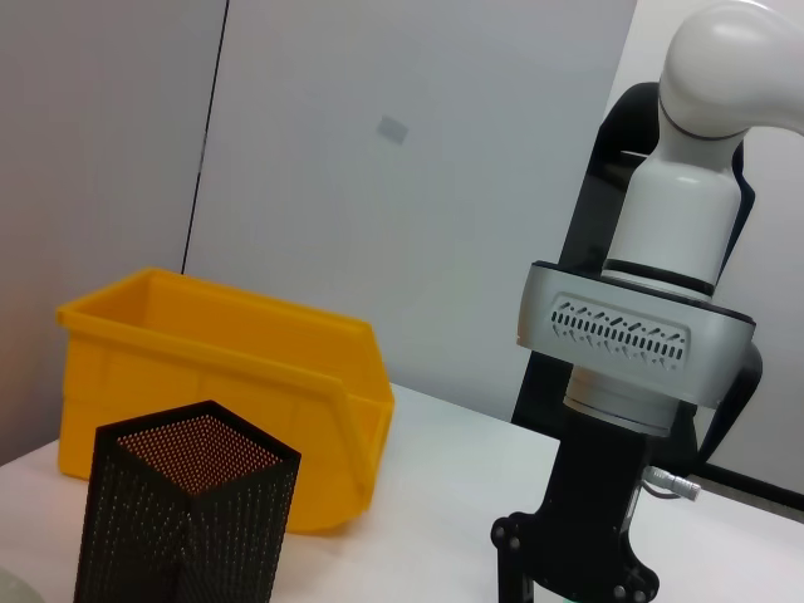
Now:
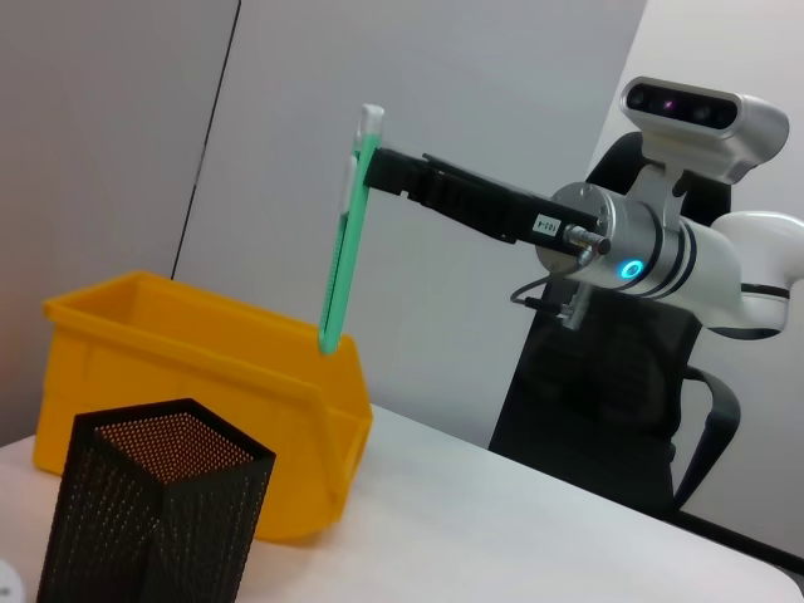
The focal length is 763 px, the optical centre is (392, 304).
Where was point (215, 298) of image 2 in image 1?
[228, 291]
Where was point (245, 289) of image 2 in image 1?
[257, 276]
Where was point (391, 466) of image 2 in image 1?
[415, 447]
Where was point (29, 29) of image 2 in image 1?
[19, 30]
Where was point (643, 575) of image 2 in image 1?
[676, 543]
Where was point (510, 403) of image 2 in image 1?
[529, 368]
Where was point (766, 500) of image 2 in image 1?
[791, 448]
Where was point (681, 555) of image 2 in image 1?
[713, 520]
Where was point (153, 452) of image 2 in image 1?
[178, 457]
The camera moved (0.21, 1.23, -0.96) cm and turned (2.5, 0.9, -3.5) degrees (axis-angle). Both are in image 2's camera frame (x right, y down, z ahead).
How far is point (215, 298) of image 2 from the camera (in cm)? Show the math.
Match in image 1: (228, 291)
Lens distortion: small
Without the rotation = (228, 291) rotated by (-2.5, -0.9, 3.5) degrees = (216, 314)
Parallax in y = 314 − 298 = 16 px
Pixels from centre = 314 − 304 = 10 px
Depth = (focal length × move down − pixels from centre × move ahead) ÷ parallax = (763 × 1.23 − 10 × (-0.96)) ÷ 16 = (938.49 − (-9.6)) ÷ 16 = 948.09 ÷ 16 = 59.3 cm
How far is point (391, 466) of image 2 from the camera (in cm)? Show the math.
Match in image 1: (415, 447)
Lens distortion: small
Without the rotation = (415, 447) rotated by (-2.5, -0.9, 3.5) degrees = (393, 482)
Parallax in y = 482 − 466 = 16 px
Pixels from centre = 482 − 304 = 178 px
Depth = (focal length × move down − pixels from centre × move ahead) ÷ parallax = (763 × 1.23 − 178 × (-0.96)) ÷ 16 = (938.49 − (-170.88)) ÷ 16 = 1109.37 ÷ 16 = 69.3 cm
